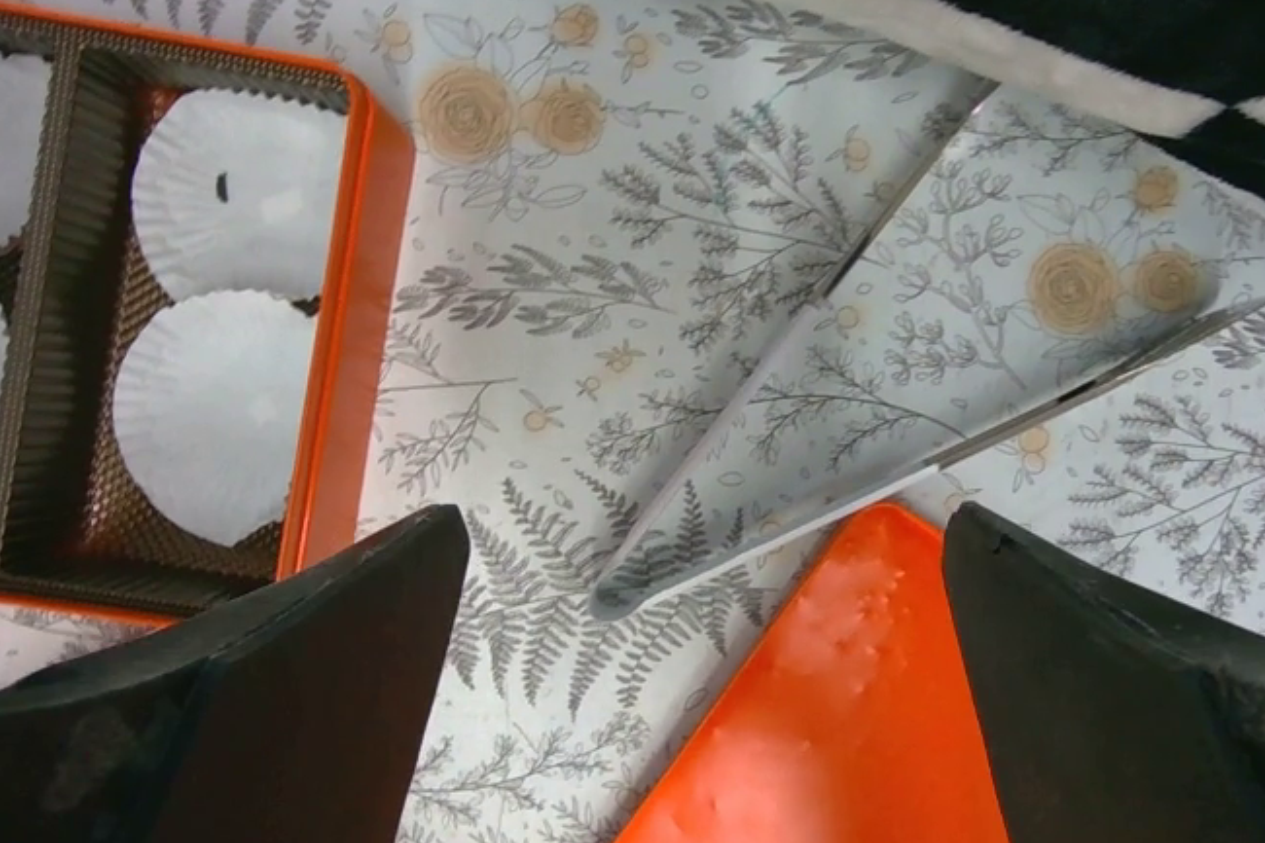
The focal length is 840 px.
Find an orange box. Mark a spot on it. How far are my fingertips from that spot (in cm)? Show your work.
Where the fingertips would meet: pixel (700, 522), depth ≈ 14.9 cm
Orange box: pixel (74, 549), depth ≈ 32.0 cm
Forward = object depth − fingertip depth = 32.0 − 14.9 = 17.1 cm
Right of the fingertips ≈ -24.2 cm
Down from the fingertips ≈ 3.2 cm
Total distance = √(forward² + right² + down²) = √(17.1² + (-24.2)² + 3.2²) = 29.8 cm
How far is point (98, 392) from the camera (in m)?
0.325
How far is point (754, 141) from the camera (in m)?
0.347
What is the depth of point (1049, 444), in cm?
35.3
